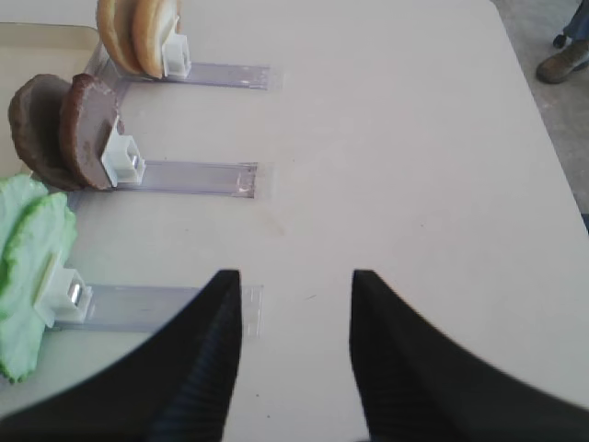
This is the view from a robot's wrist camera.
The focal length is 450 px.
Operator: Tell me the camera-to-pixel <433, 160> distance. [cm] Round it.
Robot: 40 cm
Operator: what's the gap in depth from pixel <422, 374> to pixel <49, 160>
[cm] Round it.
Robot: 23 cm
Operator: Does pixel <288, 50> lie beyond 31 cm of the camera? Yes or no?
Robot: yes
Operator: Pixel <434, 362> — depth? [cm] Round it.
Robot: 7 cm
